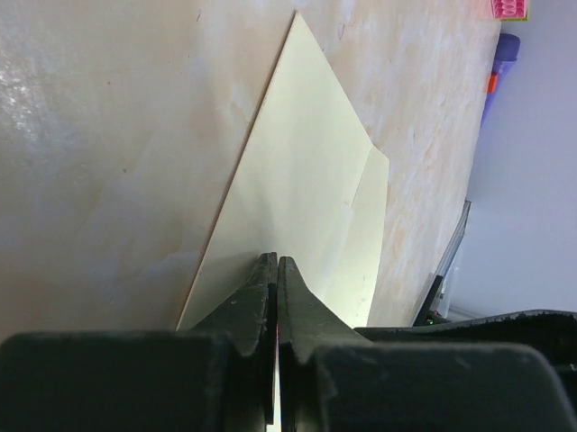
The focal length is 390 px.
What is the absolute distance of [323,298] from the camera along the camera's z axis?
21.8 cm

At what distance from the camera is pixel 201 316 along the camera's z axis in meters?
0.13

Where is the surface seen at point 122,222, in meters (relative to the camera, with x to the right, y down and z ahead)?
(-0.040, 0.002, 0.091)

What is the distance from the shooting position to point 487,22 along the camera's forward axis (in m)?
0.46

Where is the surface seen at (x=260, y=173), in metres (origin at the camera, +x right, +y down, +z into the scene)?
(-0.010, -0.015, 0.135)

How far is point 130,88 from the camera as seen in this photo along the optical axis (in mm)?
84

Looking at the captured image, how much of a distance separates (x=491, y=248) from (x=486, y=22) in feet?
1.61

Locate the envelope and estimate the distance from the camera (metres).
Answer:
[310,198], 0.173 metres

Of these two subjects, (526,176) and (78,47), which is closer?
(78,47)

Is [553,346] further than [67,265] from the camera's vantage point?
Yes

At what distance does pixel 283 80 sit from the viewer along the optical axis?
0.438 ft

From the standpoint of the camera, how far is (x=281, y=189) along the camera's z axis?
5.89 inches

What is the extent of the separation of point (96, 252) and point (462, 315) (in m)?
0.97

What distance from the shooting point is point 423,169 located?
0.35 m

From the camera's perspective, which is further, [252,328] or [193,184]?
[193,184]

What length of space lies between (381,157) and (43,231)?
203mm

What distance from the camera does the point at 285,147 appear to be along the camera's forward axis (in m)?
0.14

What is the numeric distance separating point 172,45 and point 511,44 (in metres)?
0.65
